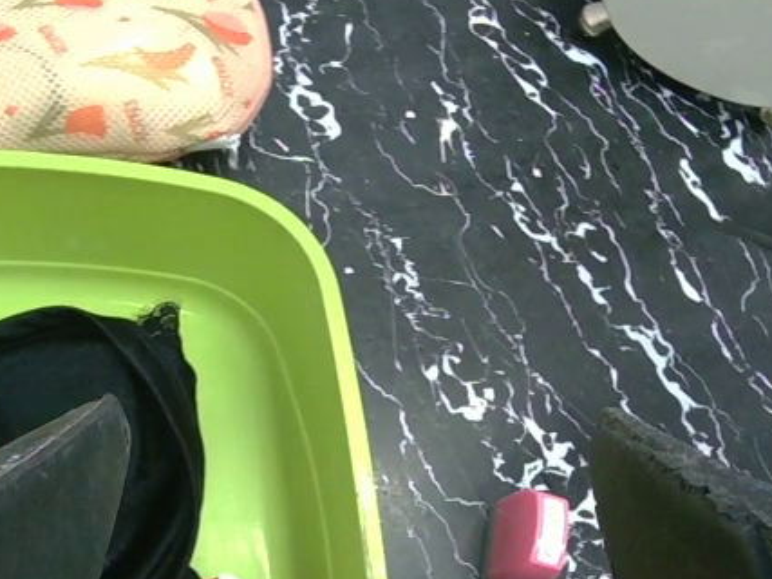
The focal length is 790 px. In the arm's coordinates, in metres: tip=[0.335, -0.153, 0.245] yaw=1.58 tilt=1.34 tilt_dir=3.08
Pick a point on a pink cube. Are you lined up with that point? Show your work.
Pink cube: at (528, 520)
Where the gripper would land if lowered vertically: (230, 568)
Offset right in the picture: about 0.135 m
Offset up in the picture: about 0.032 m
Picture right, in the arm's axes = (cos(yaw), sin(yaw)) = (cos(1.58), sin(1.58)) = (-0.009, 1.000)
Picture up, in the arm's axes = (-sin(yaw), cos(yaw)) = (-1.000, -0.009)
Move = offset right * picture right + offset up * picture up = 0.135 * (-0.009, 1.000) + 0.032 * (-1.000, -0.009) = (-0.033, 0.135) m
Target = tip + move = (0.335, -0.153) + (-0.033, 0.135) = (0.302, -0.018) m
Length of the move = sqrt((-0.033)^2 + 0.135^2) = 0.139 m
Lined up (within 0.02 m)? 0.139 >= 0.02, so no
